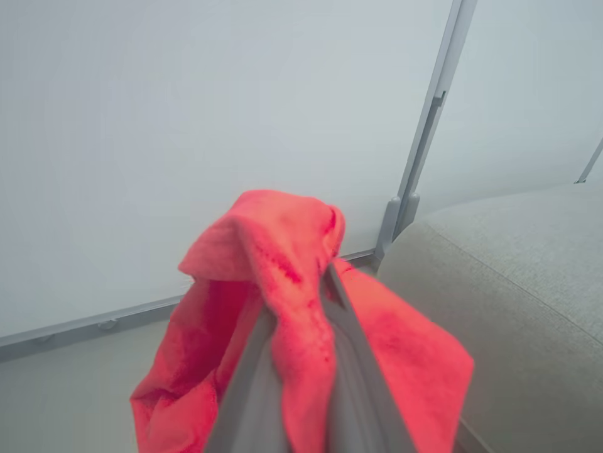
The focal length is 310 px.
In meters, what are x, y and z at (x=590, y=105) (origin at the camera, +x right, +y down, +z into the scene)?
(1.005, -0.424, 1.004)

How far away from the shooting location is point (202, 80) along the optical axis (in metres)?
0.47

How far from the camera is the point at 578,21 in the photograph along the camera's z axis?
0.75m

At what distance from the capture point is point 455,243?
45.1cm

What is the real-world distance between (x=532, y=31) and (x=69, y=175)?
1019 millimetres

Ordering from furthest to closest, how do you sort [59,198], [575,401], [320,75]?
[320,75]
[59,198]
[575,401]

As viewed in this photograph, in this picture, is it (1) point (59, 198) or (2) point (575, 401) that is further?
(1) point (59, 198)

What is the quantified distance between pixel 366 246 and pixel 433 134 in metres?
0.34

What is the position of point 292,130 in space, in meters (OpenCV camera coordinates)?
(-0.016, -0.181, 0.587)

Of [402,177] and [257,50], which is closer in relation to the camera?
[257,50]

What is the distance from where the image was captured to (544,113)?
3.008 feet

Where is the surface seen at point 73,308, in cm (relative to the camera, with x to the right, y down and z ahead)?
(-41.9, 15.0, 55.4)

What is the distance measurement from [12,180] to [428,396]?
0.56m

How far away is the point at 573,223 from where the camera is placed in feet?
1.53

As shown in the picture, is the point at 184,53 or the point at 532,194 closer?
the point at 184,53

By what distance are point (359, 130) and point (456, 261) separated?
1.170 ft

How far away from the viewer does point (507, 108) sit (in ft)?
2.74

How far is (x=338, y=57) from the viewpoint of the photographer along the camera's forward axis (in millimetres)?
558

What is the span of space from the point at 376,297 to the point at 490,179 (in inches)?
43.58

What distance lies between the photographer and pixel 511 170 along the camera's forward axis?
1020mm

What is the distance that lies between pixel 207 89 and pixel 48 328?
20.31 inches

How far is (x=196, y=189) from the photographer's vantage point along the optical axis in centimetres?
55.4

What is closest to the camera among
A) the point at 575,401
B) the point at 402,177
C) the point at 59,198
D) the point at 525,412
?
the point at 575,401
